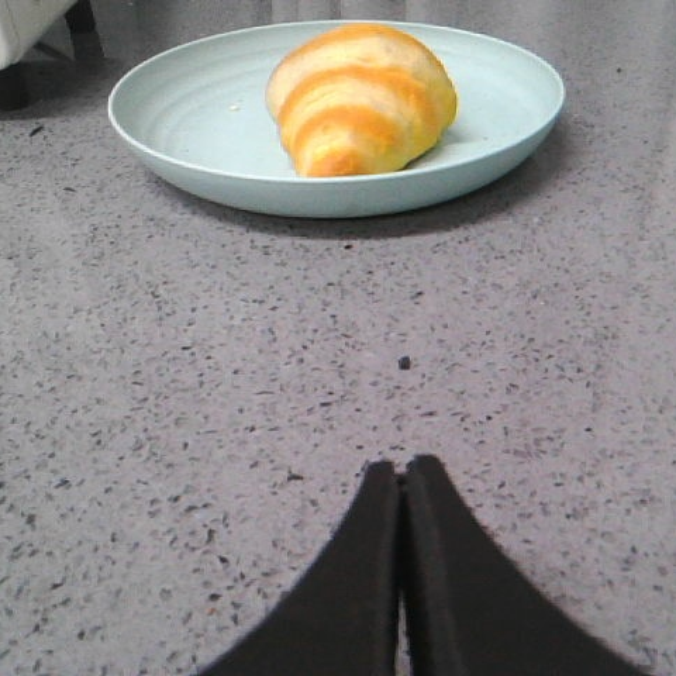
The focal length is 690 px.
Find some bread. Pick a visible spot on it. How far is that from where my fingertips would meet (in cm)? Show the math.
Where the fingertips would meet: at (412, 510), depth ≈ 11.7 cm
Bread: at (362, 97), depth ≈ 27.6 cm
Ahead = object depth - fingertip depth = 27.6 - 11.7 = 15.9 cm
Right of the fingertips ≈ -1.9 cm
Down from the fingertips ≈ -12.2 cm
Straight-line distance = √(ahead² + right² + down²) = √(15.9² + (-1.9)² + (-12.2)²) = 20.1 cm
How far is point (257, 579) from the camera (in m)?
0.148
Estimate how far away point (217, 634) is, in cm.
13.8
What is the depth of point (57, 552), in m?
0.153
